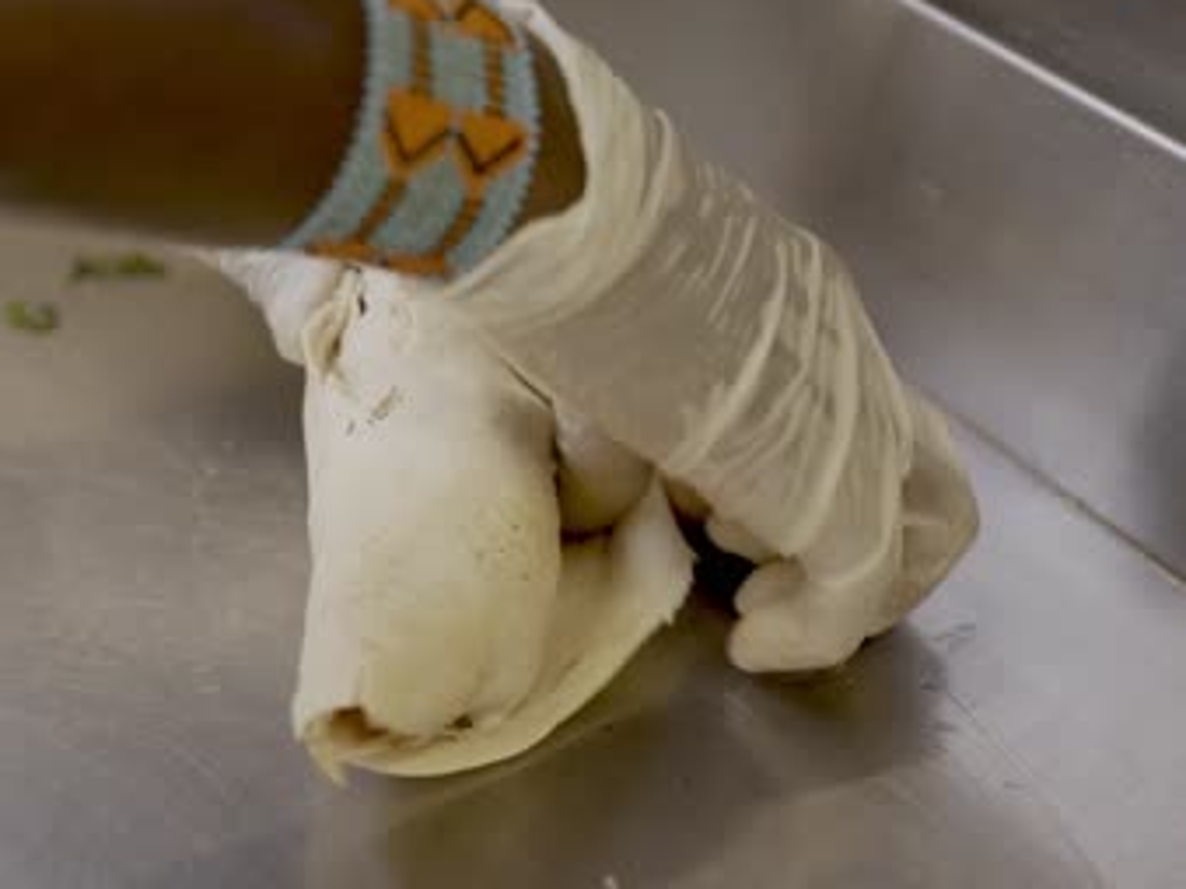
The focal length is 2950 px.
Input: Find out if the white latex glove at (x=732, y=379) is farther than 100 cm from the camera
Answer yes or no.
Output: no
Input: Report the depth value at pixel (x=921, y=348).
Output: 79.4 cm.
Input: How much is the distance from the white latex glove at (x=732, y=379) to pixel (x=921, y=348)?
Output: Looks like 18.3 cm.
Input: How far does the camera sit from pixel (x=593, y=96)?
Output: About 58.1 cm from the camera.
Input: please estimate depth for pixel (x=330, y=327)
Output: Estimated at 71.9 cm.
Input: How far are pixel (x=330, y=327) and pixel (x=341, y=197) from each other?
Output: Estimated: 17.7 cm.
